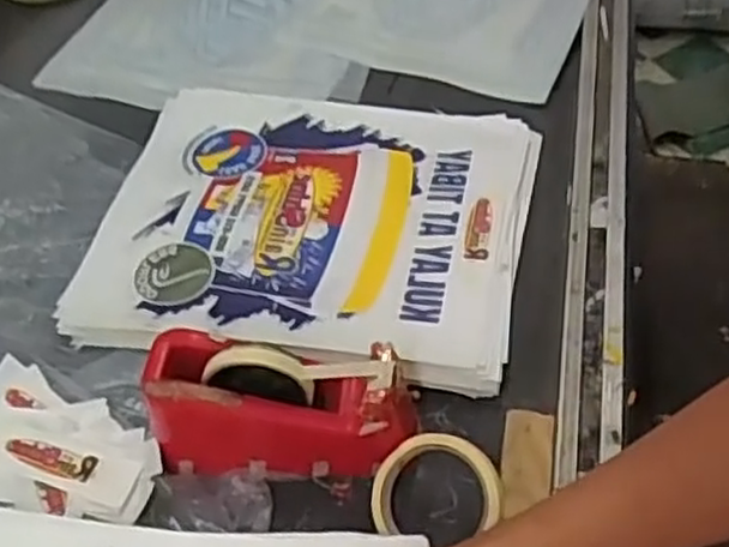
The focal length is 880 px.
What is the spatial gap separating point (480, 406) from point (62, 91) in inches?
25.82

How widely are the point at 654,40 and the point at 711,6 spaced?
167 mm

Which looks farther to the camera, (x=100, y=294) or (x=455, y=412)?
(x=100, y=294)

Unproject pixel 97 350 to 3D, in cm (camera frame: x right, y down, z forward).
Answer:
(-23.2, 6.7, 77.1)

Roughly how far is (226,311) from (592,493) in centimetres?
40.5

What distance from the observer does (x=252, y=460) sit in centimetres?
69.0

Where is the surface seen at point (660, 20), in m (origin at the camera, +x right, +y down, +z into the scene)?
(0.704, -0.601, 2.086)

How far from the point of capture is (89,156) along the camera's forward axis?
97.2 centimetres

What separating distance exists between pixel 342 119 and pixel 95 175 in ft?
0.890

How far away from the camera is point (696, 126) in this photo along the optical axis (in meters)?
2.031

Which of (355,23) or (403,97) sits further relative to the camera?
(355,23)

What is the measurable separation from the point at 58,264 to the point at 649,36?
5.471ft

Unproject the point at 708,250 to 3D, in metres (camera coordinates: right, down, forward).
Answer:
(0.683, -0.046, 1.738)

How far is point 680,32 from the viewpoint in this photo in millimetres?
2093

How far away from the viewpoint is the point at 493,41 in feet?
3.485

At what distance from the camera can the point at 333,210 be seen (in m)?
0.865

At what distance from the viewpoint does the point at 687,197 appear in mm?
1829

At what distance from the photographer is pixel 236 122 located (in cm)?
96.0

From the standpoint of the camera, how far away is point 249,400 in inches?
25.48

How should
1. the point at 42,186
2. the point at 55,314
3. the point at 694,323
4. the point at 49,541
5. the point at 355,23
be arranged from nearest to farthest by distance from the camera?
the point at 49,541
the point at 55,314
the point at 42,186
the point at 355,23
the point at 694,323

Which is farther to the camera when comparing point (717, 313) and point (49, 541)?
point (717, 313)

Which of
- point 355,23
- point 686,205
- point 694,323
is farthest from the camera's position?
point 686,205
